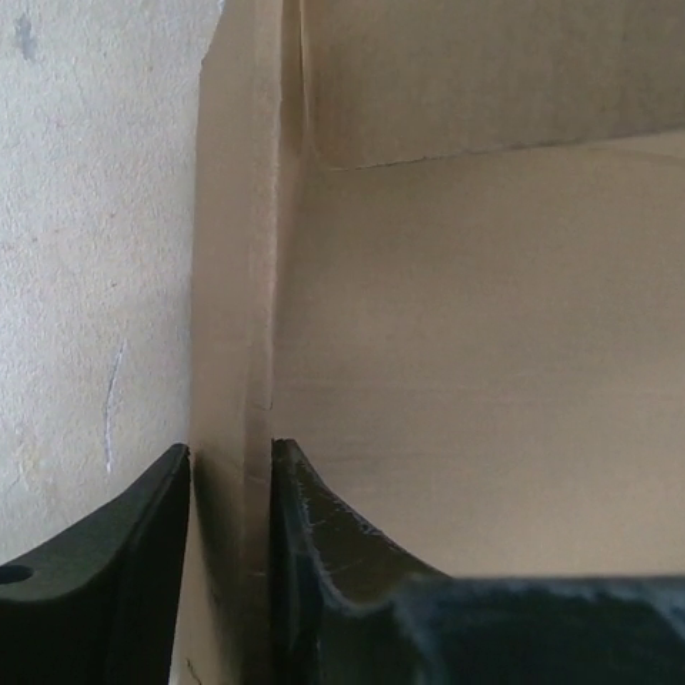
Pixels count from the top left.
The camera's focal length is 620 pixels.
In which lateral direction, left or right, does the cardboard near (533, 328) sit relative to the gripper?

right

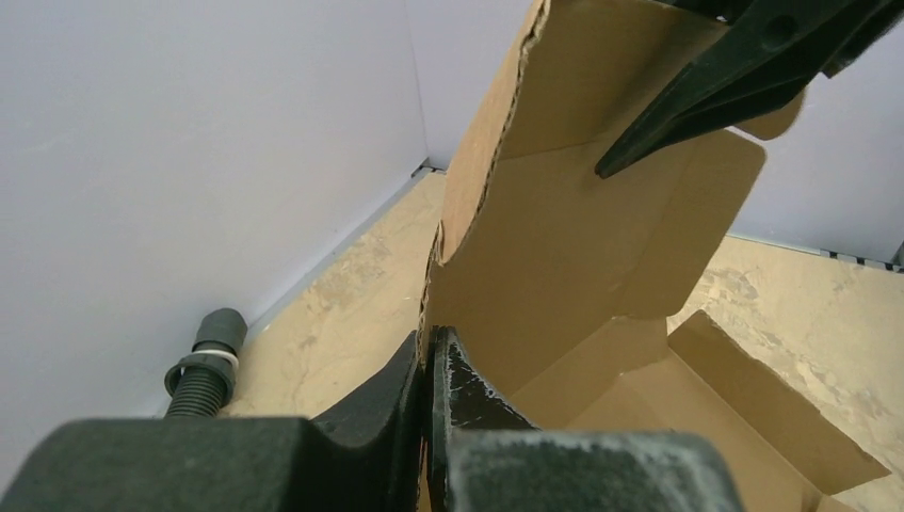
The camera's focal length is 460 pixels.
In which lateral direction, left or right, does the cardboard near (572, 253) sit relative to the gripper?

right

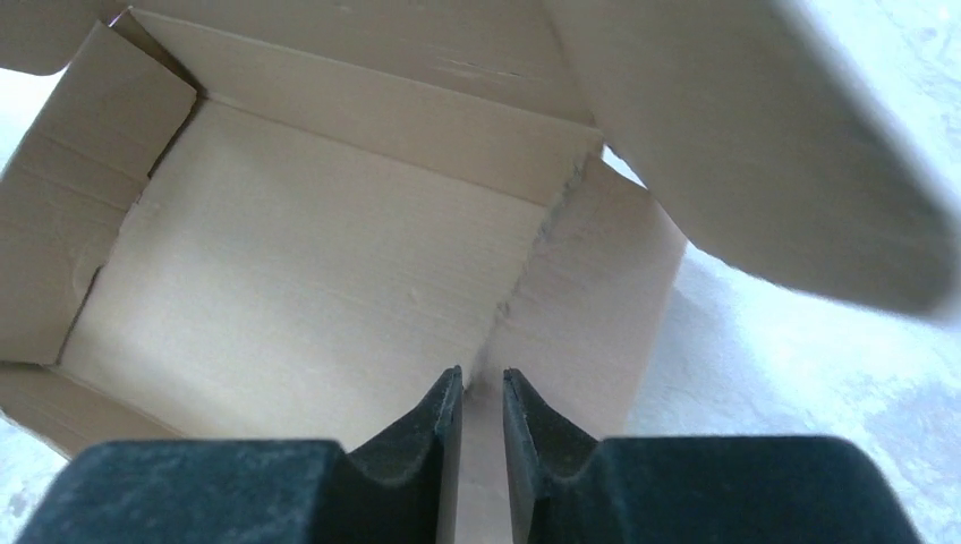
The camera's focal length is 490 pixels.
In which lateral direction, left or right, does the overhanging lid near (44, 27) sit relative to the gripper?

left

